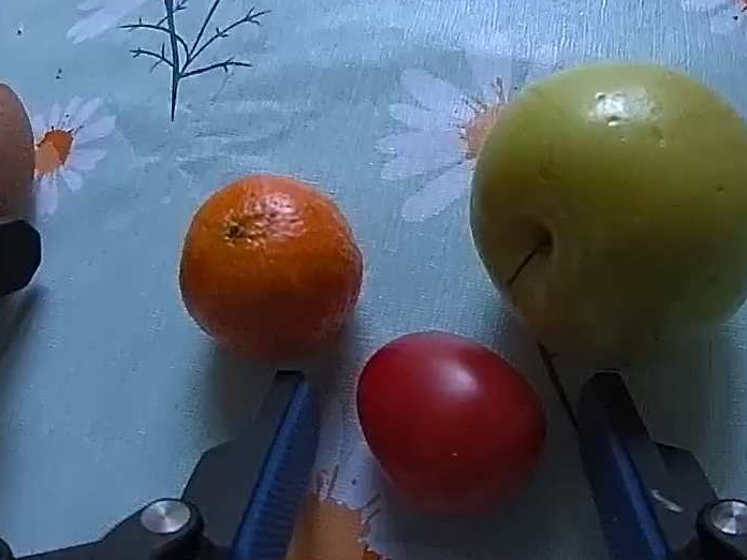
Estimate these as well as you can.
Which side of the green apple would you tap to send it toward the middle of the picture, right or left? Return JSON.
=> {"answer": "right"}
Looking from the camera, where would a wedge on the green apple stop it from drifting sideways into the small red tomato @ x=450, y=422, right or left? Return JSON.
=> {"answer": "left"}
Suppose the small red tomato @ x=450, y=422 and the mandarin @ x=271, y=266 switched positions. On which side of the mandarin @ x=271, y=266 would the small red tomato @ x=450, y=422 then be, left or right? Return JSON.
=> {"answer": "left"}
